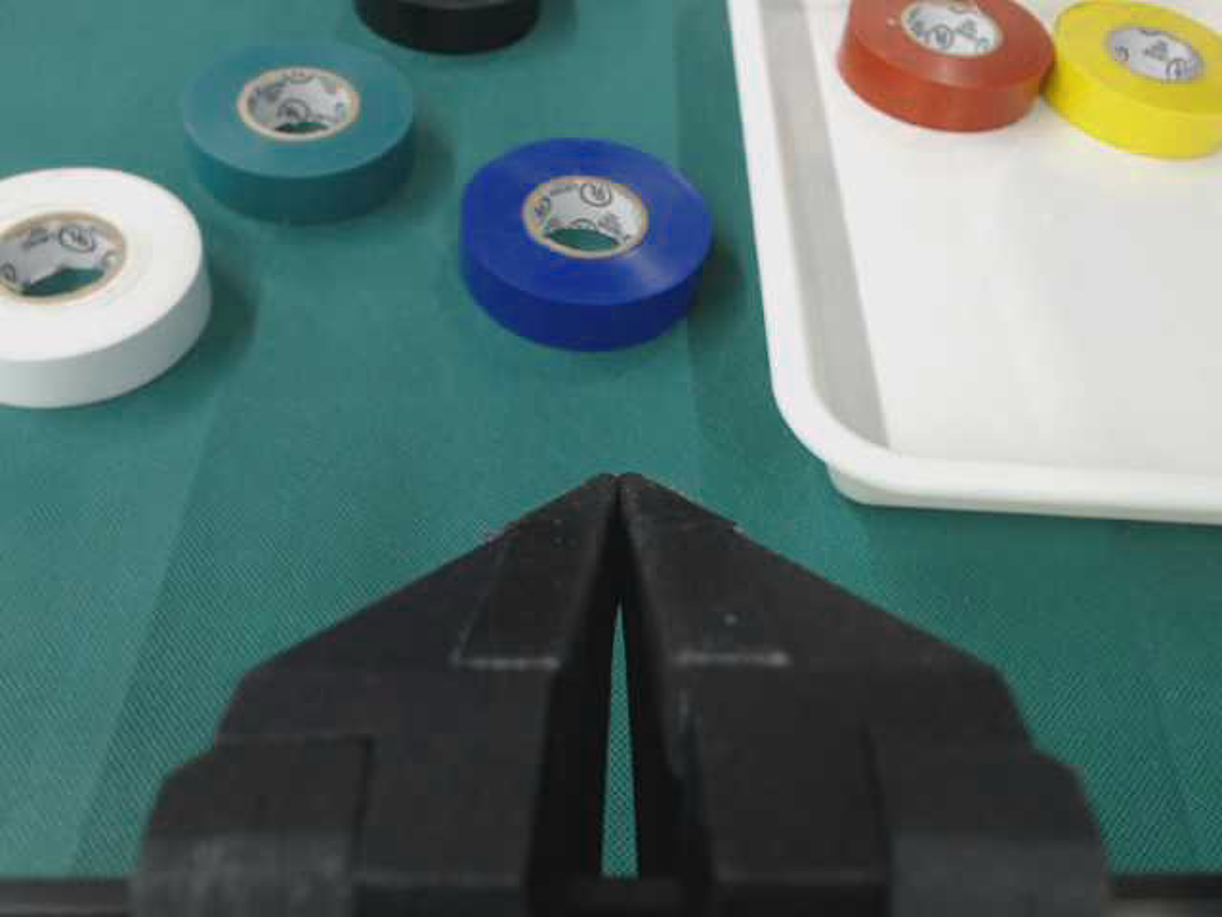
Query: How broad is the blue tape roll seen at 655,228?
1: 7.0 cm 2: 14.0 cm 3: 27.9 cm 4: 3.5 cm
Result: 1
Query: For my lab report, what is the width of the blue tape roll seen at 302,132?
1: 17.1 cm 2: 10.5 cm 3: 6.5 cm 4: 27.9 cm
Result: 3
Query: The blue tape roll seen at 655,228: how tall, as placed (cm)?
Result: 1.8 cm.
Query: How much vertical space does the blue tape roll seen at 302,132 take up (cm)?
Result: 1.9 cm.
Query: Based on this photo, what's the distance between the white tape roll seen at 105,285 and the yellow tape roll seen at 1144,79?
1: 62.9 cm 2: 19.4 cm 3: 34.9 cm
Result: 3
